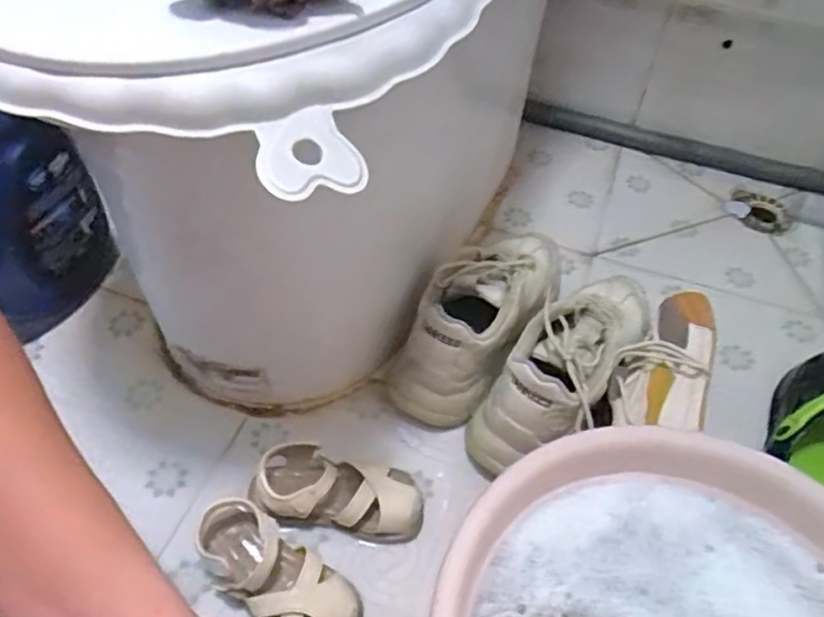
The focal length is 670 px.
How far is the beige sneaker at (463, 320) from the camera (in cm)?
73.9
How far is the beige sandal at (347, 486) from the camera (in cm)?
61.7
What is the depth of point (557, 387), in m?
0.65
